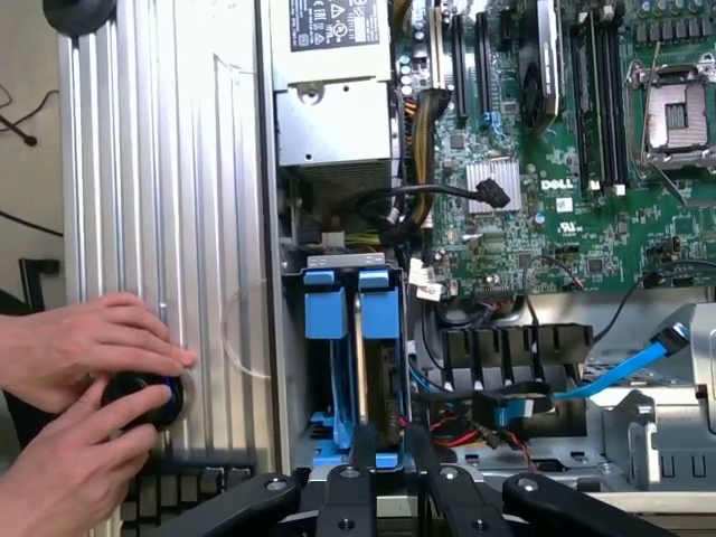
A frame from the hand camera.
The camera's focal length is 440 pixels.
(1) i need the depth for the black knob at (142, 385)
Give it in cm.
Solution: around 37.5 cm
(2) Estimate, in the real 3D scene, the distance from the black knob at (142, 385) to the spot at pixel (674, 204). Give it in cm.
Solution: around 47.8 cm
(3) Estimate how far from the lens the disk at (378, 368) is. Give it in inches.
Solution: around 10.0 in
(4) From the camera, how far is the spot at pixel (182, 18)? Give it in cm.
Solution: around 43.3 cm
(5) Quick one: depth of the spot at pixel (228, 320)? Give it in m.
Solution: around 0.423 m
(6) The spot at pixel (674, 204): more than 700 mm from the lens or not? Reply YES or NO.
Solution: NO
